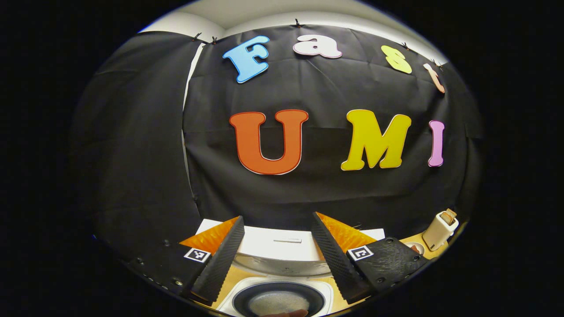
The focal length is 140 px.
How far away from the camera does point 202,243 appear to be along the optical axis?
0.269 ft

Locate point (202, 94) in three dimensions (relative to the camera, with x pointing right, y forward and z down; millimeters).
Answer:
(-372, 524, -355)

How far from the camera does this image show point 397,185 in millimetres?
456

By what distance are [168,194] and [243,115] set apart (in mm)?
517

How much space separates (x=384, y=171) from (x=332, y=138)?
0.943 feet

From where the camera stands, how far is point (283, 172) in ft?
1.761

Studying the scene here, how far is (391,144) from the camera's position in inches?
17.12

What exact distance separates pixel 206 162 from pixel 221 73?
490 millimetres

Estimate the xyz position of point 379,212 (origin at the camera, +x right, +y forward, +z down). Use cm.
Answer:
(45.7, 49.4, 27.6)

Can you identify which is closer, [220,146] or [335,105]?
[335,105]

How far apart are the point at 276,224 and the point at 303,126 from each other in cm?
49.3

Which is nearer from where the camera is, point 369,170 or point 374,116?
point 374,116

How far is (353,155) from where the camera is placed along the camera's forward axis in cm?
48.1

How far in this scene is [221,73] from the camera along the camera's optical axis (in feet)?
1.657

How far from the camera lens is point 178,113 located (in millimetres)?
493

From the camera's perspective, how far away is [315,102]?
0.468 metres

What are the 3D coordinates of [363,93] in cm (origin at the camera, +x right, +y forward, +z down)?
(32.1, 41.8, -29.8)

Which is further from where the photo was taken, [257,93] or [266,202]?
[266,202]

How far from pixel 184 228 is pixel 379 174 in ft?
3.112

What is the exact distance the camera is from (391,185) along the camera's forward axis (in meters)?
0.466

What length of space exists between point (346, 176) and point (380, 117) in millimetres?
304
